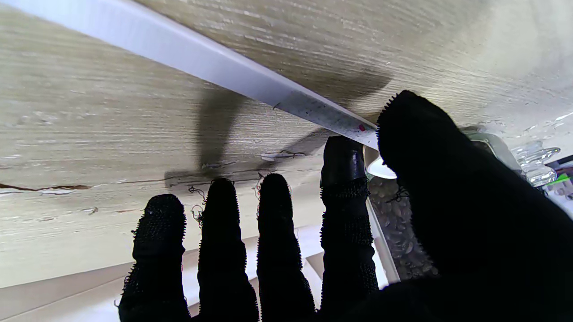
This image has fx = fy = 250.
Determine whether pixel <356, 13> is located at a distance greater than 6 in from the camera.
Nope.
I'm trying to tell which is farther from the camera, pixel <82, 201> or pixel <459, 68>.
When pixel <82, 201> and pixel <459, 68> are compared by camera distance, the farther is pixel <82, 201>.
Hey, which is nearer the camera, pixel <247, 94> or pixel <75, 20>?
The nearer to the camera, of pixel <247, 94> and pixel <75, 20>, is pixel <75, 20>.
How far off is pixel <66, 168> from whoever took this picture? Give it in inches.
In camera coordinates, pixel <66, 168> has a depth of 3.7 in.
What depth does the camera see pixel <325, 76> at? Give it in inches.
Relative to the camera, pixel <325, 76> sits at a depth of 3.2 in.
